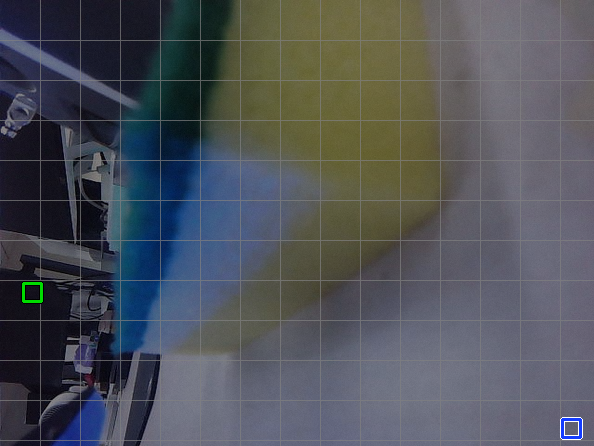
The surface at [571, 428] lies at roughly 3.0 cm from the camera.
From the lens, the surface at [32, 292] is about 130.9 cm away.
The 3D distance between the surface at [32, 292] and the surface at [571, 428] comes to 154.9 cm.
